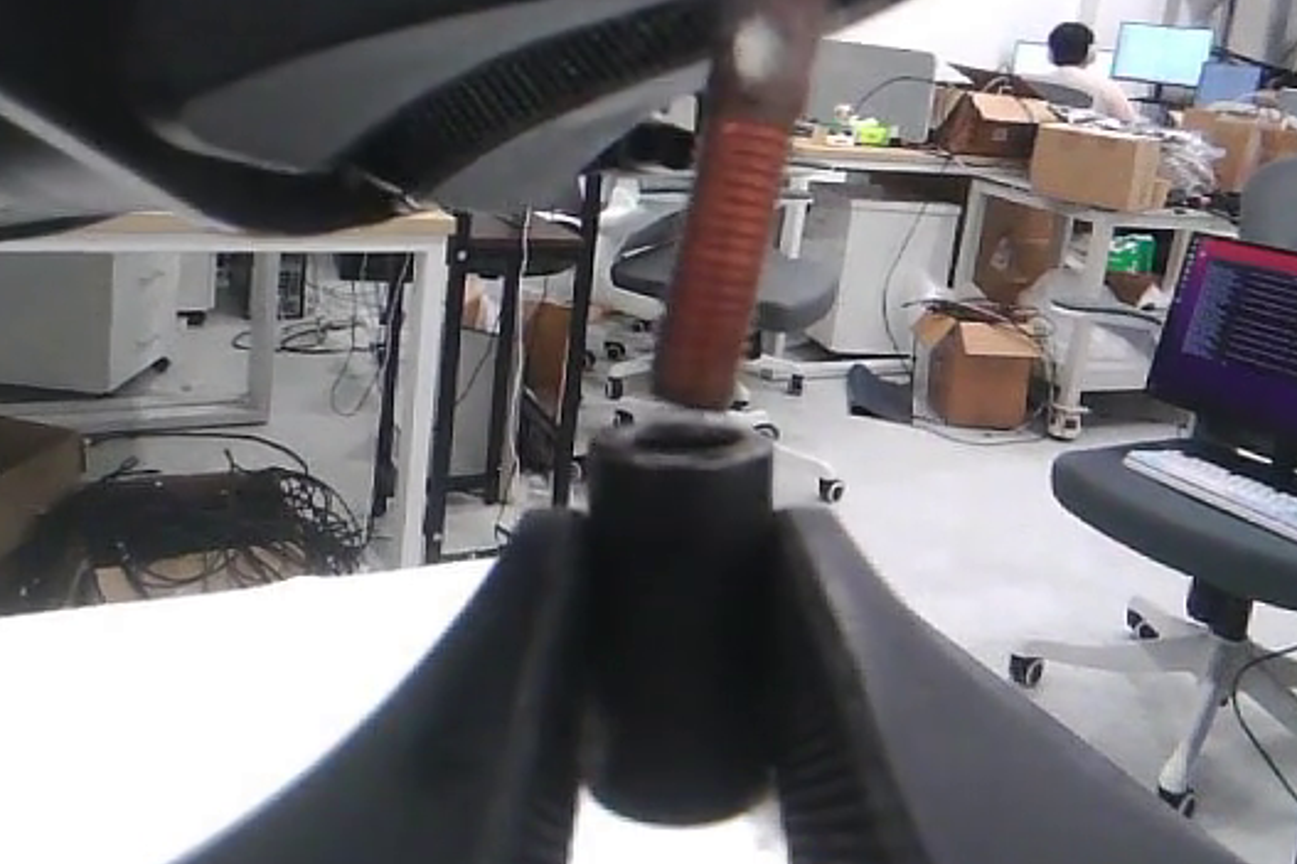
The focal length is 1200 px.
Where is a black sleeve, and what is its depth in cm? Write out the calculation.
Pixel: (675, 555)
Opposite edges: (679, 412), (679, 825)
Apparent span = 825 - 412 = 413 px
True span ≈ 3.7 cm
Depth = focal length × true span / apparent span = 1200 × 3.7 / 413 = 10.8 cm
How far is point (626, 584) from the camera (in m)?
0.106
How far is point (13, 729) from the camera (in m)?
0.556
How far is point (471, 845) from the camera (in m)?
0.065
